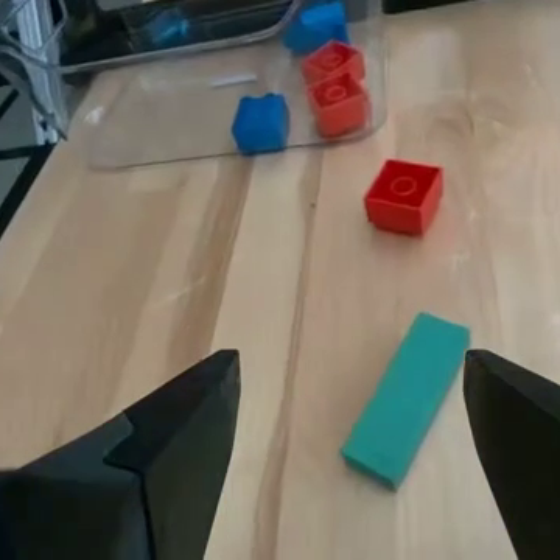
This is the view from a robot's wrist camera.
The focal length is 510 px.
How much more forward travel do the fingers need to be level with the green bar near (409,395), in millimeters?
approximately 79 mm
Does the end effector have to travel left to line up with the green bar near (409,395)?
no
